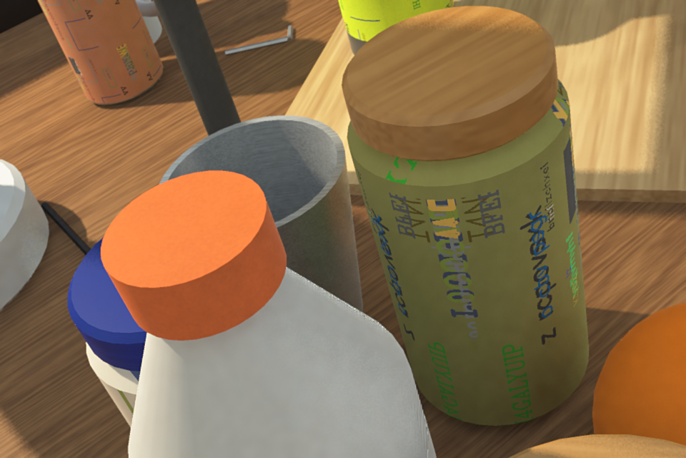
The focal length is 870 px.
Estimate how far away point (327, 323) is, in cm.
16.7
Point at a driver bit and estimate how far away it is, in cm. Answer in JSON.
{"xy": [66, 228], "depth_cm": 45.8}
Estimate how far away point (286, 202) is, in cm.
36.7
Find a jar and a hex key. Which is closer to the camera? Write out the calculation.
Jar: pixel (474, 207), depth ≈ 23.9 cm
Hex key: pixel (263, 44), depth ≈ 56.4 cm
Compare the depths: 23.9 < 56.4
Closer to the camera: jar
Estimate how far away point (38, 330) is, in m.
0.408
